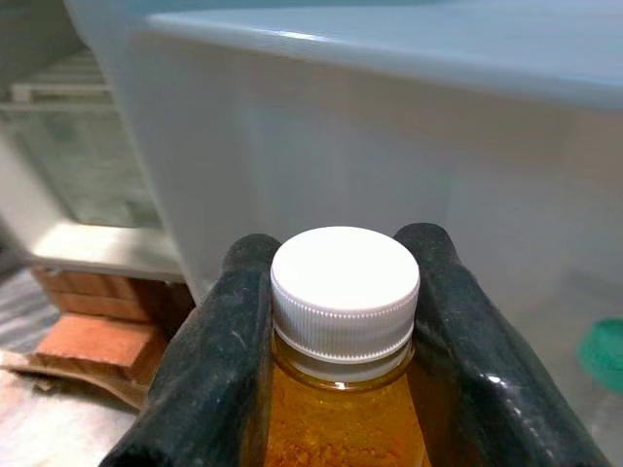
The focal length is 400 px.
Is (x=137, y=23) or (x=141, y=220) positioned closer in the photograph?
(x=137, y=23)

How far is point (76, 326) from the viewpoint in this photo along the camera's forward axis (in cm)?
76.1

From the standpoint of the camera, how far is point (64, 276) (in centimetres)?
70.9

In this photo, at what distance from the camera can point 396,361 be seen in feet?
0.23

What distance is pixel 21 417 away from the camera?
70.9 centimetres

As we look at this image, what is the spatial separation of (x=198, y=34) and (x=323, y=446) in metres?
0.18

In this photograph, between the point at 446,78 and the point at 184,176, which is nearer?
the point at 446,78

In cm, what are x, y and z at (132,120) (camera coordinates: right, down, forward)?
(-11.8, -7.3, 26.1)

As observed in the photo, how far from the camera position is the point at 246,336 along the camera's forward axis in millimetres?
62

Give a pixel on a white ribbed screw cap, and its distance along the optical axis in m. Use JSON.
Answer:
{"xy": [346, 286], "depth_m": 0.068}

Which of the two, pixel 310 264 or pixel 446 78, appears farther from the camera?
pixel 446 78

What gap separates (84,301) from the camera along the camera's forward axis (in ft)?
2.46

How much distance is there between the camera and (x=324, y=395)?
2.84 inches

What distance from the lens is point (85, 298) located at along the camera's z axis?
74.2 cm

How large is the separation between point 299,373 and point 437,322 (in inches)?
1.05

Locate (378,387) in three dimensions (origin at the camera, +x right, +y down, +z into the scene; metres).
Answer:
(0.013, 0.029, 0.072)

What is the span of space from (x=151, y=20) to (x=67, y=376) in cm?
69.5

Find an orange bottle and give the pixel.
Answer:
(341, 419)
